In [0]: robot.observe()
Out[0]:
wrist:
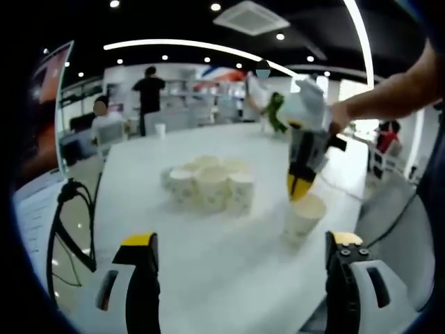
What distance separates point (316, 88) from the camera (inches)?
about 6.4 in

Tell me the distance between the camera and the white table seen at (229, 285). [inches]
about 6.8 in

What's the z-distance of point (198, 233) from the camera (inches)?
about 10.3 in

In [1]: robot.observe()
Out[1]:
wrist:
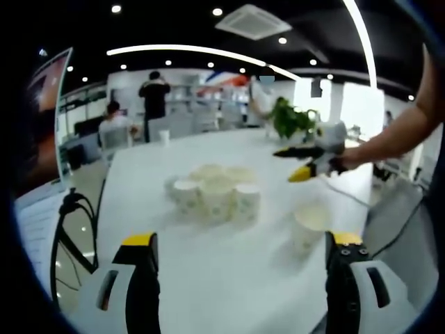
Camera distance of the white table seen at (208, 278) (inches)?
about 7.4 in

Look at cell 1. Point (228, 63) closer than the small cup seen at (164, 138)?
no

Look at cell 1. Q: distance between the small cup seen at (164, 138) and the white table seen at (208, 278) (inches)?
about 34.9 in

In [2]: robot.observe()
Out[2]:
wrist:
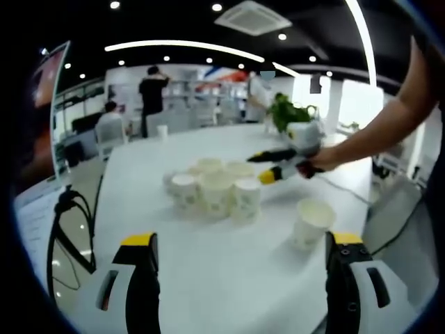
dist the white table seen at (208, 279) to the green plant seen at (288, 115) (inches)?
about 35.0 in

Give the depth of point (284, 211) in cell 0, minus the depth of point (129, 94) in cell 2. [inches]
-73.2 in

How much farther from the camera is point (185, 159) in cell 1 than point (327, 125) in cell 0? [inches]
18.3 in

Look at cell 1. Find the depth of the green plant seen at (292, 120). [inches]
about 32.1 in

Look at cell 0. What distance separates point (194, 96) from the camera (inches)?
about 181.3 in

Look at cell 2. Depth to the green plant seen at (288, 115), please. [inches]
about 32.1 in

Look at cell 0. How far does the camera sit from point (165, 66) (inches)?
about 138.1 in

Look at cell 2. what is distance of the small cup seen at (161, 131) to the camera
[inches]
about 33.0 in

